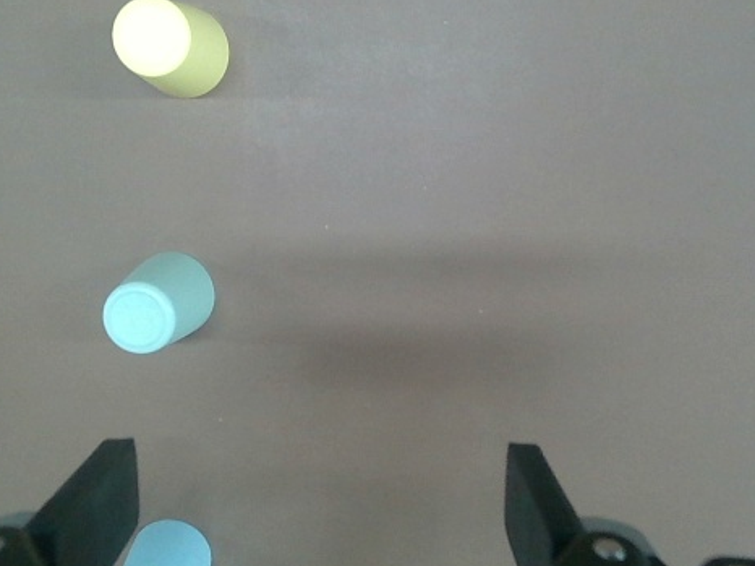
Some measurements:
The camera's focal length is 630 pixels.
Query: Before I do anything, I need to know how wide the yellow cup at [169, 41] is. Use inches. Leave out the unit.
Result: 2.5
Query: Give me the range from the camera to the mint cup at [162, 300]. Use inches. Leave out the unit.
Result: 18.7
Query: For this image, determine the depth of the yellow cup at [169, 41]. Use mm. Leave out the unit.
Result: 445
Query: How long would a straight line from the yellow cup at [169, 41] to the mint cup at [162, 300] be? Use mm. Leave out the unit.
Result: 191
